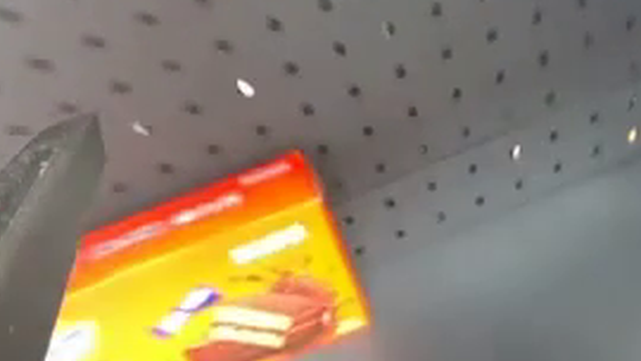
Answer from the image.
Report the depth value at the orange box located at (205,290).
Options: 372 millimeters | 655 millimeters | 1151 millimeters | 212 millimeters
372 millimeters
Report the depth value at the surface at (392,188).
Options: 424 millimeters | 1482 millimeters | 792 millimeters
424 millimeters
Report the depth value at the surface at (608,314).
Options: 797 millimeters | 387 millimeters | 1643 millimeters
387 millimeters
Report the depth value at the surface at (231,157).
Options: 3031 millimeters | 1525 millimeters | 767 millimeters | 386 millimeters
386 millimeters
Report the depth value at the surface at (333,219).
Options: 1007 millimeters | 387 millimeters | 240 millimeters | 624 millimeters
387 millimeters
